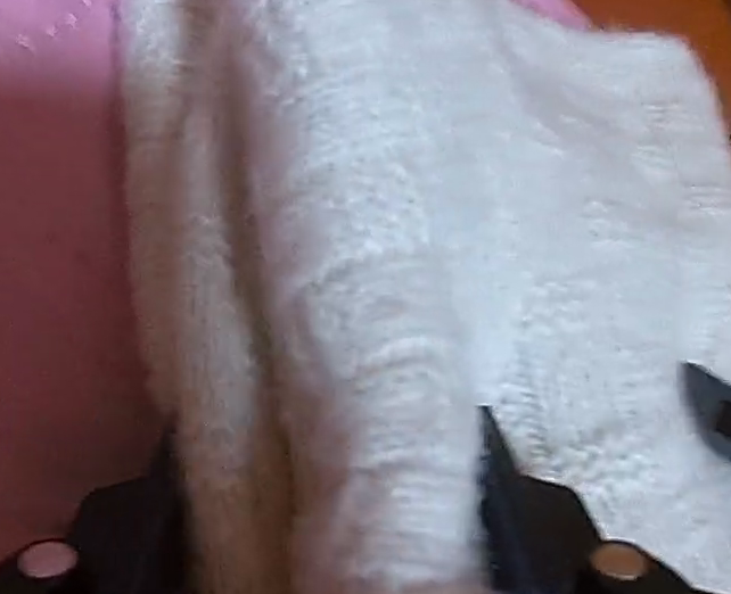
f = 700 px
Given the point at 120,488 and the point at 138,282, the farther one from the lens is the point at 138,282.
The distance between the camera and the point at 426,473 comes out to 9.5 centimeters.
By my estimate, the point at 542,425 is 12.8 centimeters from the camera.
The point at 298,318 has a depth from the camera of 10.4 centimeters.
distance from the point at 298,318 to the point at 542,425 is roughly 5.4 centimeters
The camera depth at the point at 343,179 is 11.0 centimeters.
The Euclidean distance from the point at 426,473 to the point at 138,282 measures 6.3 centimeters.
